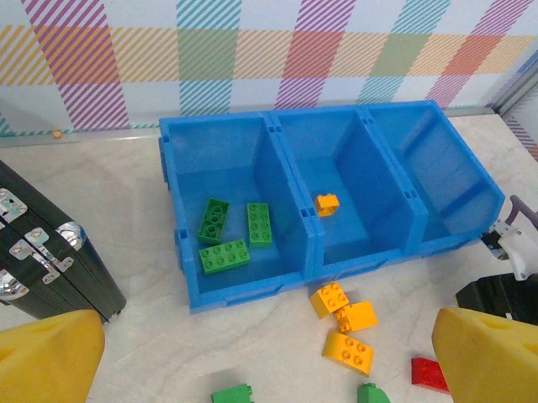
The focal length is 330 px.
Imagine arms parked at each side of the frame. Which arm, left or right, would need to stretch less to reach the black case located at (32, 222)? Left.
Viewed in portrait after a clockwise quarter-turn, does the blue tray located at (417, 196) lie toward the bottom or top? Bottom.
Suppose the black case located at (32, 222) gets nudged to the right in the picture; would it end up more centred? Yes.
